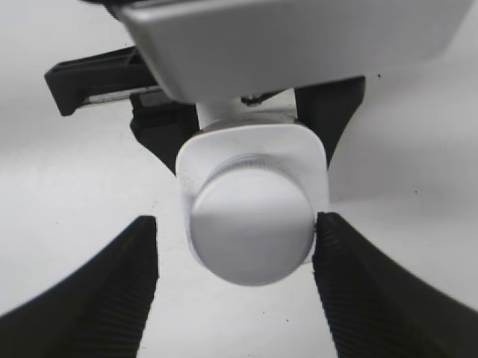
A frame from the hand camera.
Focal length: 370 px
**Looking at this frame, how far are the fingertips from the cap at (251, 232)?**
1.8 centimeters.

